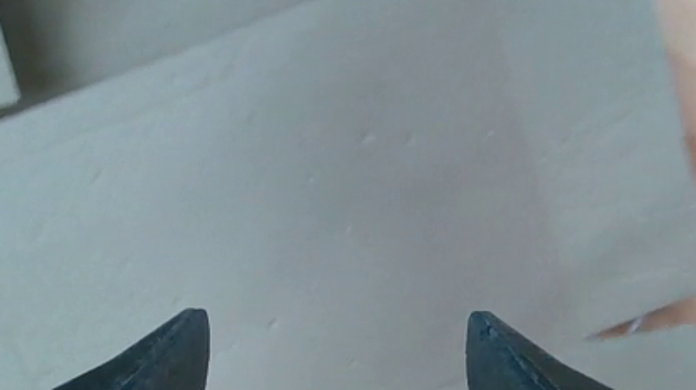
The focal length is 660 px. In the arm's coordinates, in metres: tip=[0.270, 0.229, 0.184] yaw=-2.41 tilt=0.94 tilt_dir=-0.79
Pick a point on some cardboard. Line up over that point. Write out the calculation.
Cardboard: pixel (337, 177)
Going straight down, the gripper lands at: (348, 305)
Error right in the image ≈ -0.004 m
Error up in the image ≈ 0.054 m
Image right, in the arm's axes = (cos(yaw), sin(yaw)) = (cos(-2.41), sin(-2.41)) = (-0.744, -0.668)
Image up, in the arm's axes = (-sin(yaw), cos(yaw)) = (0.668, -0.744)
Move = error right × image right + error up × image up = -0.004 × (-0.744, -0.668) + 0.054 × (0.668, -0.744) = (0.039, -0.038) m
New position = tip + move = (0.270, 0.229) + (0.039, -0.038) = (0.309, 0.191) m
Length of the move = √(0.039² + (-0.038)²) = 0.054 m
Lined up before moving (within 0.02 m)? 0.054 ≥ 0.02, so no
